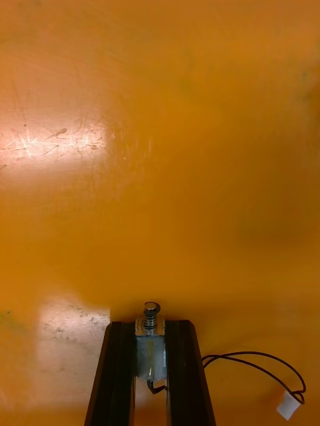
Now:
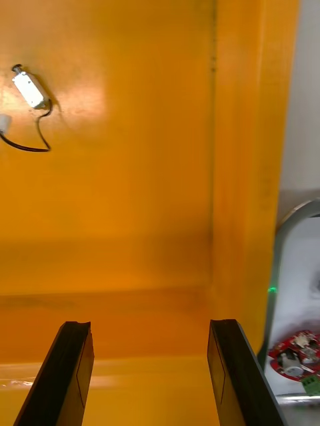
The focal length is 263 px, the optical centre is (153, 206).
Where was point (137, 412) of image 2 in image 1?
out of view
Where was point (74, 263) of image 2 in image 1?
out of view
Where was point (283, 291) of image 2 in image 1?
out of view
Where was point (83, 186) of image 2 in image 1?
out of view
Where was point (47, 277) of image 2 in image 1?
out of view
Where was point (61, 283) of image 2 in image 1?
out of view
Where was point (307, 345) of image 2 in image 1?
out of view
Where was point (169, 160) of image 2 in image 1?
out of view
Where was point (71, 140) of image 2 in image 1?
out of view
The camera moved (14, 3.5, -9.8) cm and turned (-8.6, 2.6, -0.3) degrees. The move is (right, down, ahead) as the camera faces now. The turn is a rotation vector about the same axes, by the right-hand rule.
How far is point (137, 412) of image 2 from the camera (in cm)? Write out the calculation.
In image 1: out of view, so can't triangulate
Depth ≈ 29.8 cm
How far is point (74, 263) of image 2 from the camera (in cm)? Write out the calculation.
In image 1: out of view, so can't triangulate
Depth ≈ 22.4 cm
